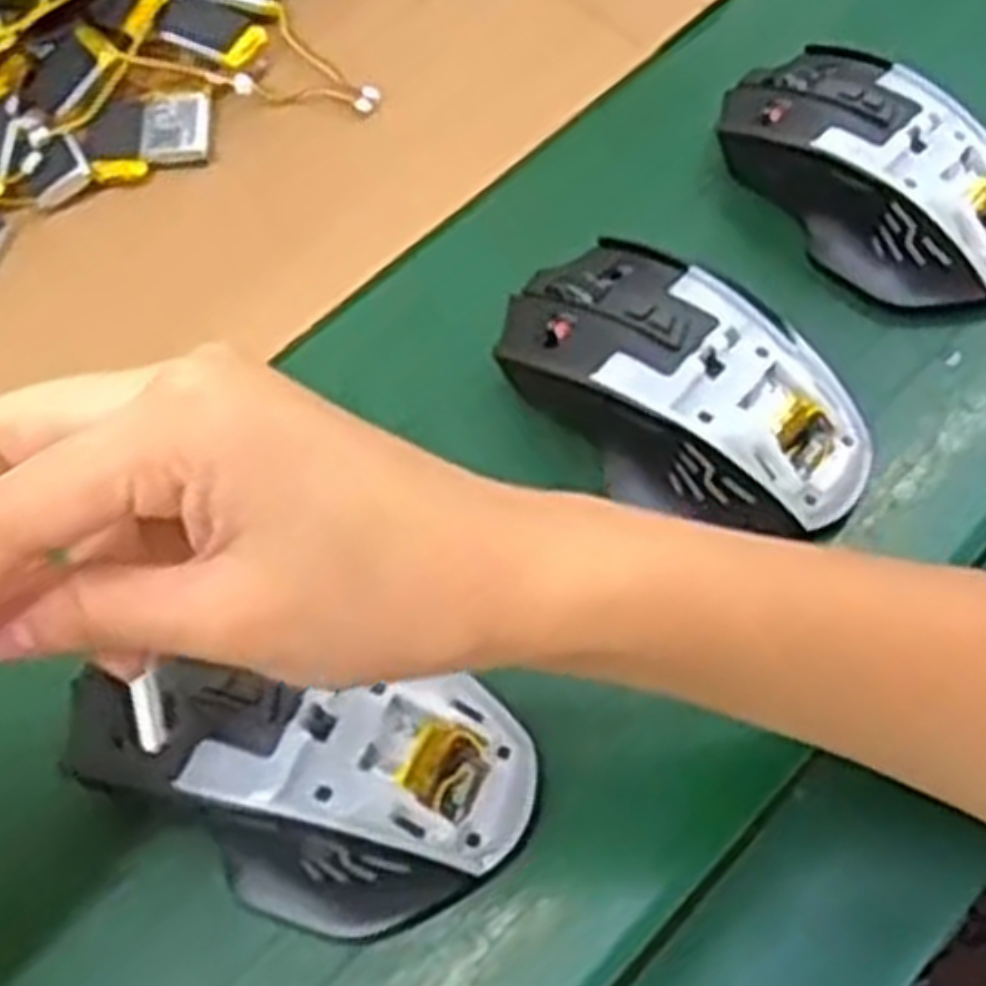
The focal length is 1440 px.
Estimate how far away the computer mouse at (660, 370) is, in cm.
42.3
